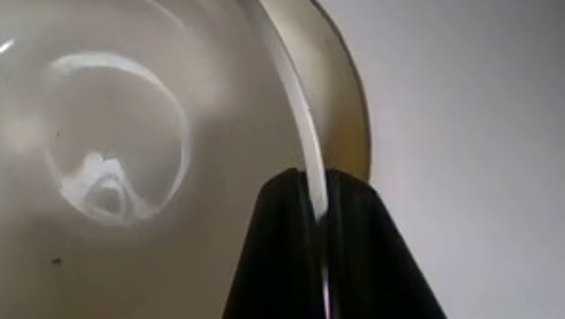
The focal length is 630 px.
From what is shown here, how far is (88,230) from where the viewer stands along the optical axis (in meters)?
0.19

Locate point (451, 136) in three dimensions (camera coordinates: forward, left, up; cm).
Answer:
(18.7, -5.0, 0.7)

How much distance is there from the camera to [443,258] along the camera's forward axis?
0.18 metres

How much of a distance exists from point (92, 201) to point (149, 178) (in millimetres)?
21

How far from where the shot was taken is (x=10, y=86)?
186 millimetres

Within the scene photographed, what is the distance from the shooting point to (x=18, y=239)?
192mm

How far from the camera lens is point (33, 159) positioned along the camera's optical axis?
191 mm

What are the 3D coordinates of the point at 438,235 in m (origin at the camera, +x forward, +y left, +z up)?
(0.183, -0.045, -0.023)

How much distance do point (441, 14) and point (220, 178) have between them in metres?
0.09

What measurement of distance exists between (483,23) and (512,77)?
19 mm

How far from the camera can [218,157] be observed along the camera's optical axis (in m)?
0.17

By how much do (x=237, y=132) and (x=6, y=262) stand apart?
0.281ft

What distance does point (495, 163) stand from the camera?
18.4cm

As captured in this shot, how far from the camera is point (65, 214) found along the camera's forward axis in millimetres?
194

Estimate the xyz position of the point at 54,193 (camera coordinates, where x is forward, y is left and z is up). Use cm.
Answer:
(19.3, 7.2, -1.1)

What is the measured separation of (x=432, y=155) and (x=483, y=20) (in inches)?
1.75

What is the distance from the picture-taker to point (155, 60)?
0.18 metres

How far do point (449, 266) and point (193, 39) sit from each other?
0.10 meters
